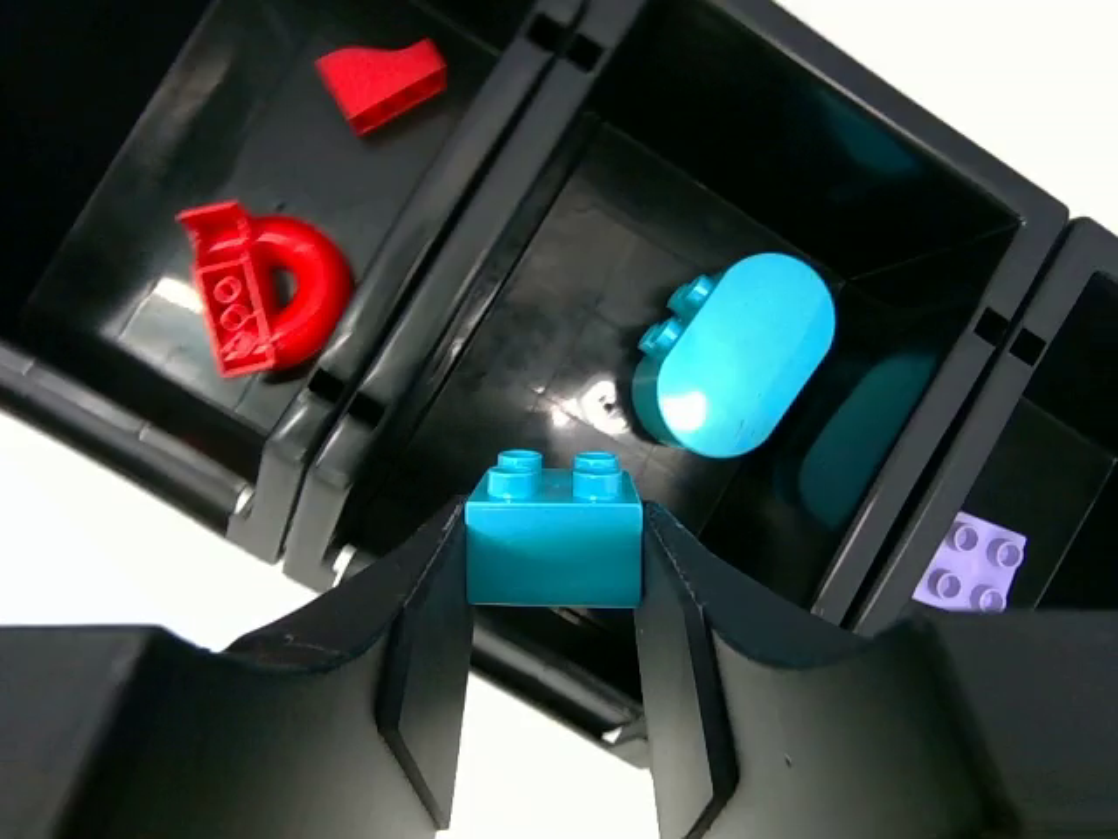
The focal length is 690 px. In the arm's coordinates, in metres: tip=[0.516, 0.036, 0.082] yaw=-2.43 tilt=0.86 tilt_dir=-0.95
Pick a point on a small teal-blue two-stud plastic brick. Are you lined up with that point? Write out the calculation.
Small teal-blue two-stud plastic brick: at (551, 556)
Spot straight below the gripper: (553, 513)
Gap right in the image ≈ -0.003 m
Gap up in the image ≈ -0.005 m
Image right, in the arm's axes = (cos(yaw), sin(yaw)) = (cos(-2.43), sin(-2.43)) = (-0.757, -0.653)
Image up, in the arm's axes = (-sin(yaw), cos(yaw)) = (0.653, -0.757)
Move = gap right * image right + gap up * image up = -0.003 * (-0.757, -0.653) + (-0.005) * (0.653, -0.757) = (-0.001, 0.006) m
Target = tip + move = (0.516, 0.036) + (-0.001, 0.006) = (0.515, 0.042) m
Length of the move = sqrt((-0.001)^2 + 0.006^2) = 0.006 m
Lined up (within 0.02 m)? 0.006 < 0.02, so yes
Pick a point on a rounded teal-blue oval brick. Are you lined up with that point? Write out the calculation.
Rounded teal-blue oval brick: at (743, 350)
Spot straight below the gripper: (553, 513)
Gap right in the image ≈ 0.056 m
Gap up in the image ≈ 0.039 m
Image right, in the arm's axes = (cos(yaw), sin(yaw)) = (cos(-2.43), sin(-2.43)) = (-0.757, -0.653)
Image up, in the arm's axes = (-sin(yaw), cos(yaw)) = (0.653, -0.757)
Move = gap right * image right + gap up * image up = 0.056 * (-0.757, -0.653) + 0.039 * (0.653, -0.757) = (-0.017, -0.066) m
Target = tip + move = (0.516, 0.036) + (-0.017, -0.066) = (0.499, -0.030) m
Length of the move = sqrt((-0.017)^2 + (-0.066)^2) = 0.068 m
Lined up (within 0.02 m)? 0.068 >= 0.02, so no
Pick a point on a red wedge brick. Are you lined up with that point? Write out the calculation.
Red wedge brick: at (381, 83)
Spot straight below the gripper: (553, 513)
Gap right in the image ≈ -0.045 m
Gap up in the image ≈ 0.118 m
Image right, in the arm's axes = (cos(yaw), sin(yaw)) = (cos(-2.43), sin(-2.43)) = (-0.757, -0.653)
Image up, in the arm's axes = (-sin(yaw), cos(yaw)) = (0.653, -0.757)
Move = gap right * image right + gap up * image up = -0.045 * (-0.757, -0.653) + 0.118 * (0.653, -0.757) = (0.111, -0.060) m
Target = tip + move = (0.516, 0.036) + (0.111, -0.060) = (0.627, -0.024) m
Length of the move = sqrt(0.111^2 + (-0.060)^2) = 0.126 m
Lined up (within 0.02 m)? 0.126 >= 0.02, so no
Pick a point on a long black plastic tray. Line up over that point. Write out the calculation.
Long black plastic tray: at (451, 249)
Spot straight below the gripper: (553, 513)
Gap right in the image ≈ -0.021 m
Gap up in the image ≈ 0.055 m
Image right, in the arm's axes = (cos(yaw), sin(yaw)) = (cos(-2.43), sin(-2.43)) = (-0.757, -0.653)
Image up, in the arm's axes = (-sin(yaw), cos(yaw)) = (0.653, -0.757)
Move = gap right * image right + gap up * image up = -0.021 * (-0.757, -0.653) + 0.055 * (0.653, -0.757) = (0.052, -0.028) m
Target = tip + move = (0.516, 0.036) + (0.052, -0.028) = (0.568, 0.008) m
Length of the move = sqrt(0.052^2 + (-0.028)^2) = 0.059 m
Lined up before the move (within 0.02 m)? 0.059 >= 0.02, so no
